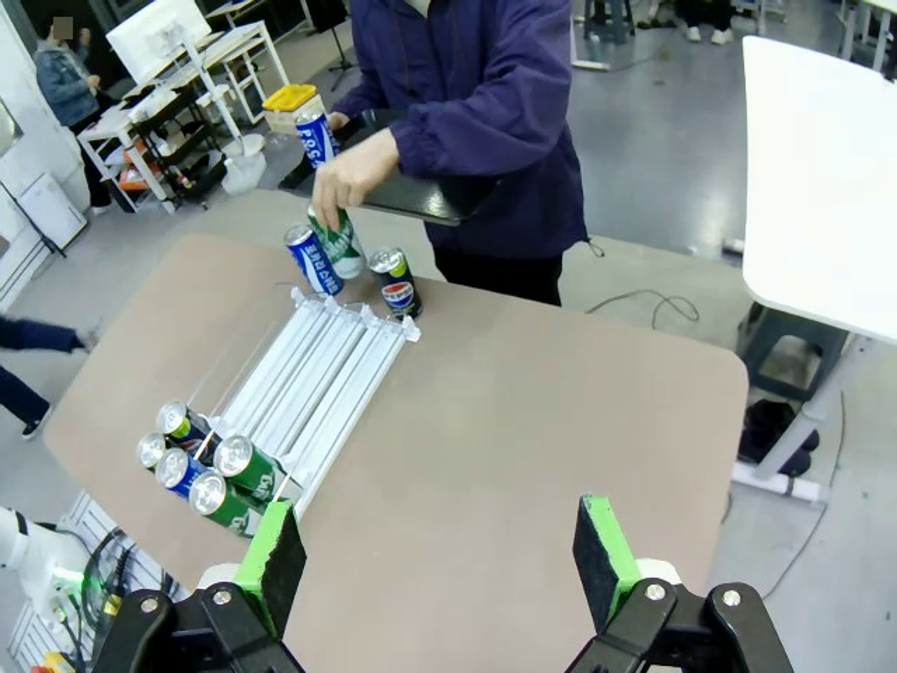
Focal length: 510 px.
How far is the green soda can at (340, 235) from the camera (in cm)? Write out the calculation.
Actual span ≈ 5.2 cm
Edge pixels: (322, 245), (354, 229)
Apparent span = √((354 − 322)² + (245 − 229)²) = 36 px
Distance = focal length × actual span ÷ apparent span = 510 × 5.2 ÷ 36 = 73.7 cm
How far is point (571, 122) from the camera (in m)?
2.527
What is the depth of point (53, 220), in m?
2.936
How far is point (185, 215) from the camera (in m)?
2.751
